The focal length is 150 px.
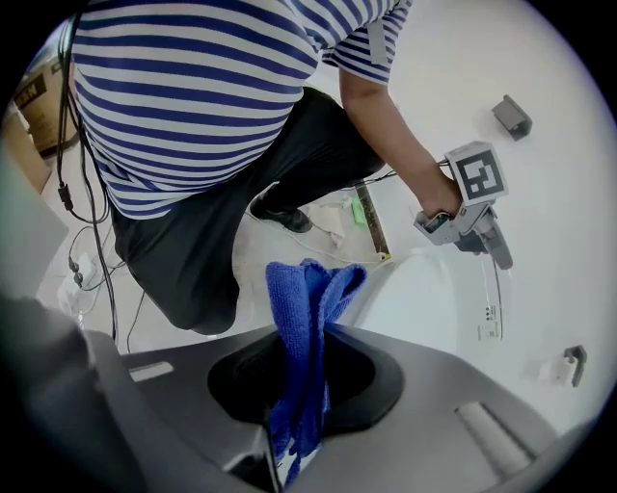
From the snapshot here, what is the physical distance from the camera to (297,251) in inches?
24.66

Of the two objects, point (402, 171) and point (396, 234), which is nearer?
point (402, 171)

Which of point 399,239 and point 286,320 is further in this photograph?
point 399,239

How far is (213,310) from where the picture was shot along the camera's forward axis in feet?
0.853

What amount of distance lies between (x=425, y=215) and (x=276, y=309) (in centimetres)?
25.4

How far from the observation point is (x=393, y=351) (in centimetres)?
5.5

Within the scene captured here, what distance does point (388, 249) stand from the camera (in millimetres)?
848

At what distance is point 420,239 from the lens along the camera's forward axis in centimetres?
68.5

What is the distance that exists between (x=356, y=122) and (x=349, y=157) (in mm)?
72

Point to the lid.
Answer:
(424, 298)

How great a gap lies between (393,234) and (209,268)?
3.026 feet

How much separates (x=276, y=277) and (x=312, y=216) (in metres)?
0.662

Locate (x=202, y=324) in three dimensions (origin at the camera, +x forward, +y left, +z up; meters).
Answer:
(0.250, 0.227, -0.168)

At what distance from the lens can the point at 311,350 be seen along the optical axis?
8.1cm

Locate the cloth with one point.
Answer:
(307, 289)

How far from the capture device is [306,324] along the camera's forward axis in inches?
3.22

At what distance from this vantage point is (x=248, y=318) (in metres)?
0.449

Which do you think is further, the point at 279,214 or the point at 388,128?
the point at 279,214

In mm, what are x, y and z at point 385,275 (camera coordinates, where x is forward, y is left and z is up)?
(185, -105, -40)
